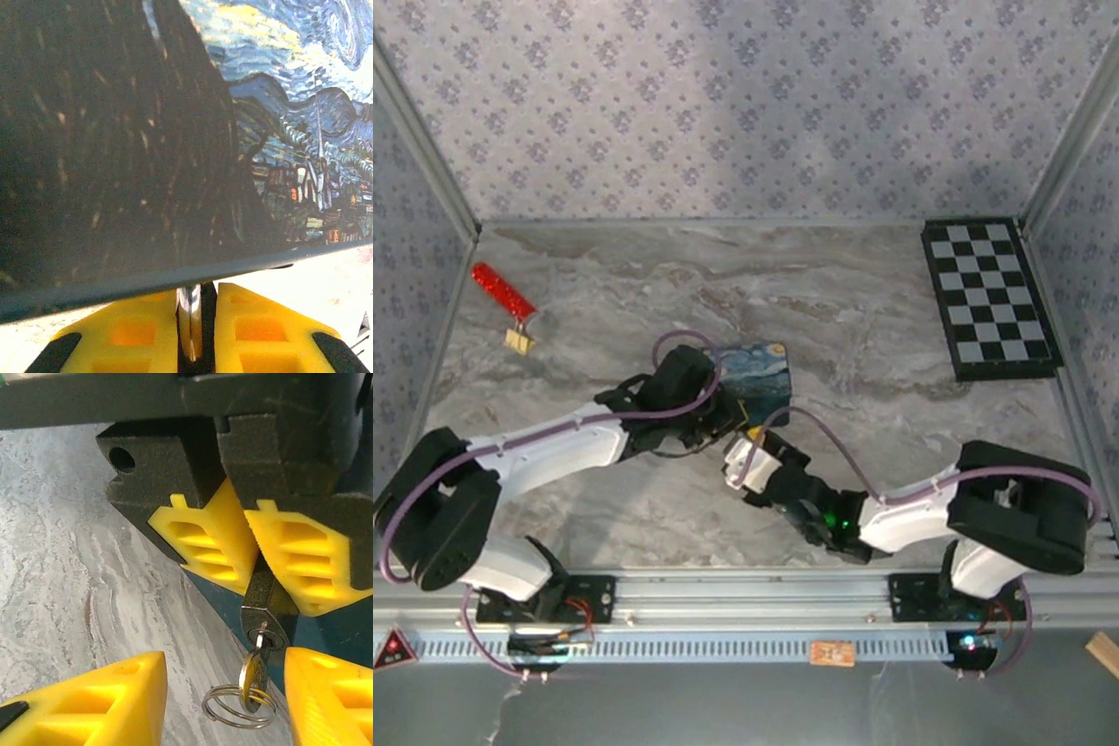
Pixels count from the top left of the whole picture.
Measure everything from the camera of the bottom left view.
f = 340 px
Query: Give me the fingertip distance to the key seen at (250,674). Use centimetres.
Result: 0.7 cm
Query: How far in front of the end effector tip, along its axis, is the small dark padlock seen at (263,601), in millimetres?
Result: 5 mm
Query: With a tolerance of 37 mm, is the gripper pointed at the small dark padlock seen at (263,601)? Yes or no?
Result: Yes
